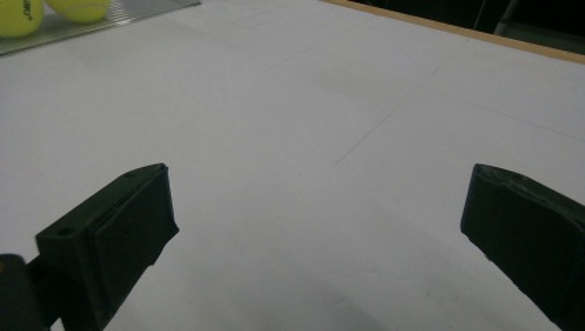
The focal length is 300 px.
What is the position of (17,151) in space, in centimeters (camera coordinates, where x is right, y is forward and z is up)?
(-17.4, 18.8, 0.9)

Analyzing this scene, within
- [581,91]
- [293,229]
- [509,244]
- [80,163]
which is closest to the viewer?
[509,244]

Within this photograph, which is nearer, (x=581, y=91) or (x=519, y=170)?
(x=519, y=170)

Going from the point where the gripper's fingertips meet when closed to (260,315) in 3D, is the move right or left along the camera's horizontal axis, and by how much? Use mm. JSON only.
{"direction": "left", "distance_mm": 22}

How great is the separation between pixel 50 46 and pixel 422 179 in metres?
0.371

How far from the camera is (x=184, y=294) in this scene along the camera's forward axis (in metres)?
0.127

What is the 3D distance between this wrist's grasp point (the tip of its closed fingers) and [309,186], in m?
0.061

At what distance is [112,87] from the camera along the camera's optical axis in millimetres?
248

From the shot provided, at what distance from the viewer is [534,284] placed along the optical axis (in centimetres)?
7.2

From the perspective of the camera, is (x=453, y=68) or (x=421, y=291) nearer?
(x=421, y=291)

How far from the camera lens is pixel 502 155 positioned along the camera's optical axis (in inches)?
7.78

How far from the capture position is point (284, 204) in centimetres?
16.3

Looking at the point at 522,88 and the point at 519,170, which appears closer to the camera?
the point at 519,170

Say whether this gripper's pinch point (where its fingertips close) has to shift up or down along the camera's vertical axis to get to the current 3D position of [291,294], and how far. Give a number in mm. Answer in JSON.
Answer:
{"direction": "down", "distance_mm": 49}

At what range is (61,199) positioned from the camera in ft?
0.531

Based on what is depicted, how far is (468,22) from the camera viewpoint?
134.0cm

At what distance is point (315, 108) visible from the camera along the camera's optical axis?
23.2cm

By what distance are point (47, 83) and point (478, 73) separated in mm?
382

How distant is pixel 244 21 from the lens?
369mm

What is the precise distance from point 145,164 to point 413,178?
16.2 centimetres

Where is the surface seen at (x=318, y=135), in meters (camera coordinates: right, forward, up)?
(0.018, 0.207, 0.020)

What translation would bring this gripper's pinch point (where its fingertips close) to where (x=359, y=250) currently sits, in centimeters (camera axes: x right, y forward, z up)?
(2.4, 3.1, -3.4)

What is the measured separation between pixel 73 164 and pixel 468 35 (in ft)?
1.420

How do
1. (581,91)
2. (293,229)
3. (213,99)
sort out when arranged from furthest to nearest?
(581,91) > (213,99) > (293,229)

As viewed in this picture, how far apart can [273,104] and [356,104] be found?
65 millimetres

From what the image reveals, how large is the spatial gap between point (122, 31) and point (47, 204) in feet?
0.841

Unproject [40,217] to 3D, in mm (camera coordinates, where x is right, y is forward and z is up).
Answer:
(-129, 153, -27)
